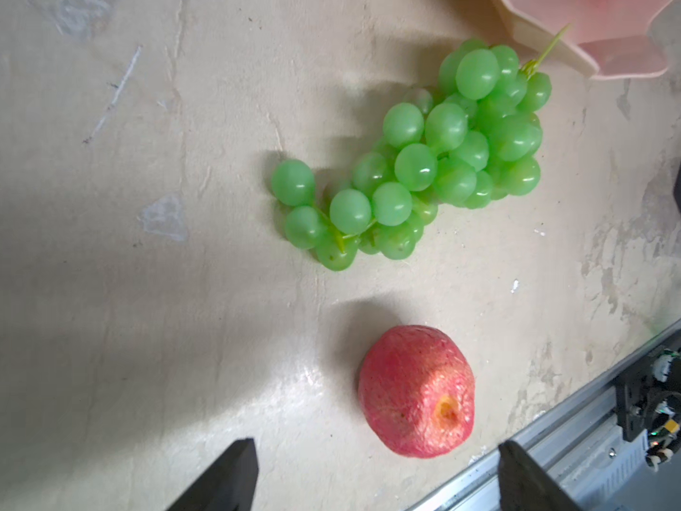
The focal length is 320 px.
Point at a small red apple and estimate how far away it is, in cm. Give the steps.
Pixel: (416, 384)
Endpoints: (358, 390), (474, 393)
Apparent span = √((474 - 358)² + (393 - 390)²) = 116 px
Actual span ≈ 5.4 cm
Depth = focal length · actual span / apparent span = 320 · 5.4 / 116 = 14.9 cm
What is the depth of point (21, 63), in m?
0.10
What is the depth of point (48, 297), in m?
0.11
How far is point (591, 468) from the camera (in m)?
0.32
